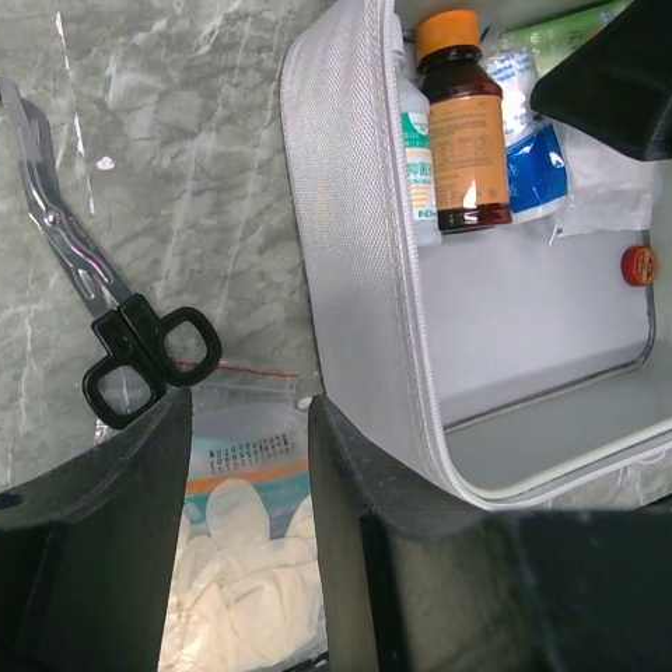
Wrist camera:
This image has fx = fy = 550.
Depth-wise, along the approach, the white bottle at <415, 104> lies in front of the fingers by 13.9 centimetres.
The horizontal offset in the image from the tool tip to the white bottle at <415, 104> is 6.4 centimetres to the right.
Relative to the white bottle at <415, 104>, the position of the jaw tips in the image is lower.
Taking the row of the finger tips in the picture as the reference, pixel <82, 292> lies above it.
